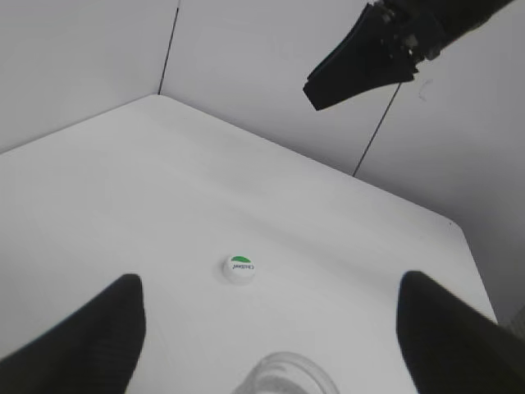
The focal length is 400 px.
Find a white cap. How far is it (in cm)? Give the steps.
Position in the image: (239, 268)
Endpoints: (223, 269), (254, 269)
Span in pixels = 254 - 223 = 31 px
Real span ≈ 3.1 cm
Depth = focal length × real span / span in pixels = 400 × 3.1 / 31 = 40.0 cm
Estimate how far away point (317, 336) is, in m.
0.366
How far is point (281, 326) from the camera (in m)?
0.362
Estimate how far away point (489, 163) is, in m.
0.675
